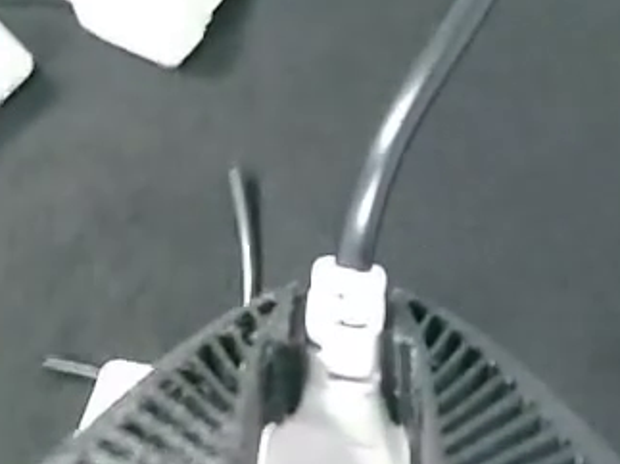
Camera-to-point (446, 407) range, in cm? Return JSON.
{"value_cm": 10.3}
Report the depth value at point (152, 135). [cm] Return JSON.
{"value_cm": 30.8}
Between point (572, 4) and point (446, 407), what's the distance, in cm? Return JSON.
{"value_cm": 22.7}
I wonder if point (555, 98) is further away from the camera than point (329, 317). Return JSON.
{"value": true}
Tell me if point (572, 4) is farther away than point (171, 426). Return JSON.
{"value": true}
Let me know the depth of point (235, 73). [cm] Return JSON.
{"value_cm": 31.0}
